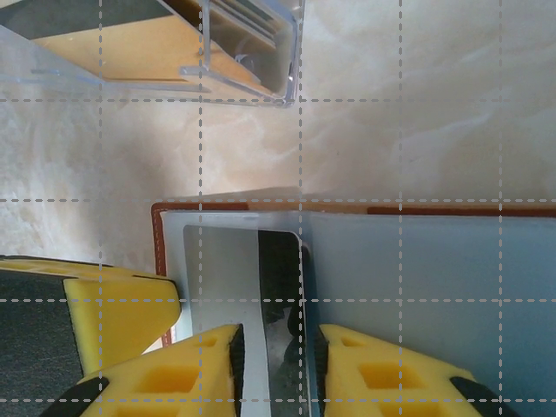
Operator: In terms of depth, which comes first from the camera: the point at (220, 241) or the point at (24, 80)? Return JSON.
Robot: {"answer": "point at (220, 241)"}
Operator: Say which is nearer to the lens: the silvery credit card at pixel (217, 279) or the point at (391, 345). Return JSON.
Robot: {"answer": "point at (391, 345)"}
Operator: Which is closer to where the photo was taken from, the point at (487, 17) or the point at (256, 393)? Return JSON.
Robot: {"answer": "point at (487, 17)"}
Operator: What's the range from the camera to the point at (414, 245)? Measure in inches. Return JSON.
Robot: {"answer_in": 3.1}
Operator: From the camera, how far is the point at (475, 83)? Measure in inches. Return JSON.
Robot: {"answer_in": 2.7}
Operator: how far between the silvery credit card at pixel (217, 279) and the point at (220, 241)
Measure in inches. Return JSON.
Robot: {"answer_in": 0.6}
